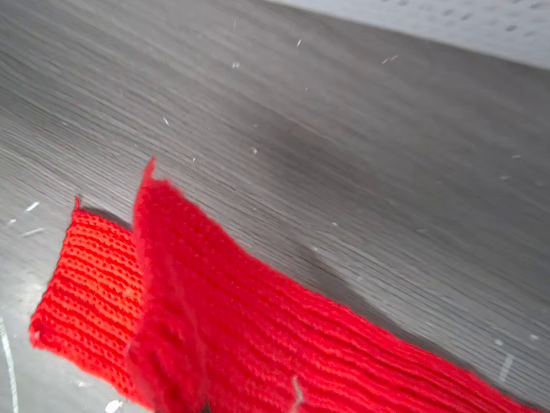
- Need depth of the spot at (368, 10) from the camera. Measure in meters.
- 0.205 meters.
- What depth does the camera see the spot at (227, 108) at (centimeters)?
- It's roughly 21.7 centimeters from the lens.
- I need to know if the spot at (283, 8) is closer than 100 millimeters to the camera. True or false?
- false
